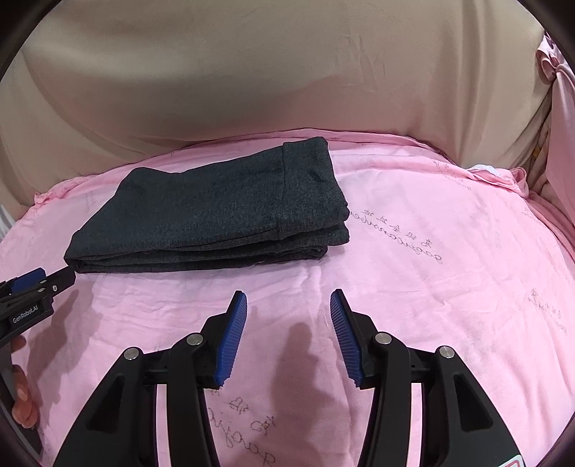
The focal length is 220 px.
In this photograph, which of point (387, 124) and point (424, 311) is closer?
point (424, 311)

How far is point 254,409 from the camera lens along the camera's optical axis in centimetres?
11.1

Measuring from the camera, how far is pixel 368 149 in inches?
15.33

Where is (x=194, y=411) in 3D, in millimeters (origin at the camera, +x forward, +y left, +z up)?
(46, 28, -48)

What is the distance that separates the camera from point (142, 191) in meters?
0.216

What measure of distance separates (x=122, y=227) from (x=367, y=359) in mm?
228

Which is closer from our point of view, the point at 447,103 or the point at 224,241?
the point at 224,241

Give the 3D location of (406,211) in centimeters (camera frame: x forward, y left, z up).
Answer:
(26.9, -15.3, 4.2)

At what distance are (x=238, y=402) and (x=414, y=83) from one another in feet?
1.579

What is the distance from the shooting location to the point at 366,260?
0.686ft

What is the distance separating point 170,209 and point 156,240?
0.142 ft

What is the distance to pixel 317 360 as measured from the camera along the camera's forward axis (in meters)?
0.138

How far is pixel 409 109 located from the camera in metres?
0.318

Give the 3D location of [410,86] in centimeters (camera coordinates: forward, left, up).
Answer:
(27.7, -20.7, 27.4)

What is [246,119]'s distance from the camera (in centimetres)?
36.1

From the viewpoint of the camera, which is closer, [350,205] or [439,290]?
[439,290]

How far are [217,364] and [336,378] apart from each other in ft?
0.305

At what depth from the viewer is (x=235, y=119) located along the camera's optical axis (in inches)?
14.20

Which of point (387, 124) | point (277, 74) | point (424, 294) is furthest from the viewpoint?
point (387, 124)

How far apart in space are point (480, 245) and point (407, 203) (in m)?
0.122

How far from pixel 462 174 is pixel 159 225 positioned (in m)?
0.505

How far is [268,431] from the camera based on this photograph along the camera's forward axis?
0.099m

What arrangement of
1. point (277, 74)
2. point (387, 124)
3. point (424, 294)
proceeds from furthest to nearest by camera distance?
point (387, 124)
point (277, 74)
point (424, 294)
